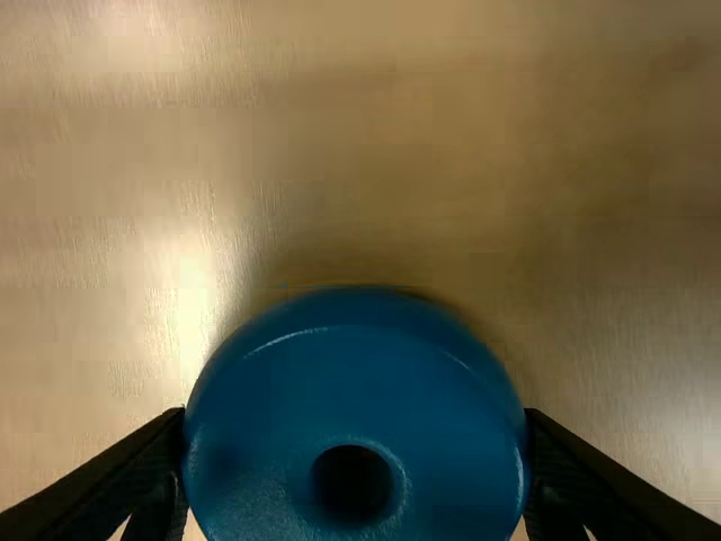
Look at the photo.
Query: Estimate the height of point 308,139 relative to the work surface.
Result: 0.0 cm
